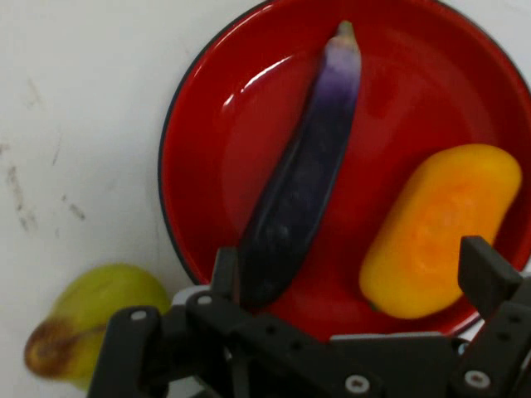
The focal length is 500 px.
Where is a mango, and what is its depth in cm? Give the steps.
Location: (440, 228)
Edges: (389, 315), (488, 145)
Apparent size = √((488 − 389)² + (315 − 145)²) = 197 px
True size ≈ 11.5 cm
Depth = focal length × true size / apparent size = 500 × 11.5 / 197 = 29.2 cm
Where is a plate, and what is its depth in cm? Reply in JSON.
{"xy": [207, 166], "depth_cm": 34.3}
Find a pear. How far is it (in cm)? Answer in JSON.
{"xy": [90, 319], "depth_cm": 27.5}
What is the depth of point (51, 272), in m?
0.346
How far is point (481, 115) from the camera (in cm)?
33.1
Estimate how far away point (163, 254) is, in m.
0.341
